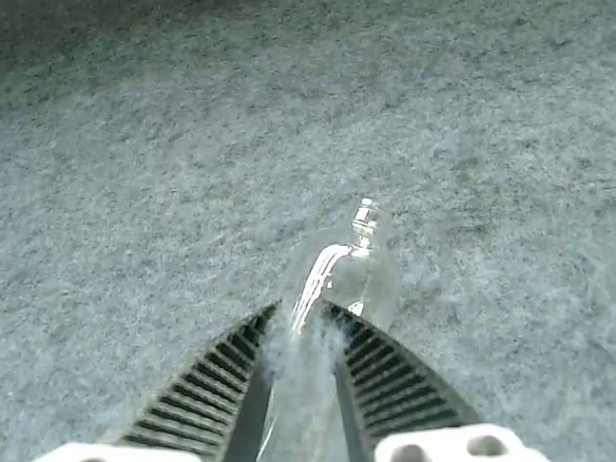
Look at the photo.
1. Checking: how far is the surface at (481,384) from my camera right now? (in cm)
Maybe 16.9cm.
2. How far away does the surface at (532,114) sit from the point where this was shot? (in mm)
The depth is 231mm.
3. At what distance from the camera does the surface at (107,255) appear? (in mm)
Roughly 227mm from the viewpoint.
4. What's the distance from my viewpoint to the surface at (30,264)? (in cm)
23.2cm, roughly.
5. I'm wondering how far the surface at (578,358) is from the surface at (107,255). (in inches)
About 8.0in apart.
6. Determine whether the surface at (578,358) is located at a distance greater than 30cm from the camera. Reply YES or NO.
NO
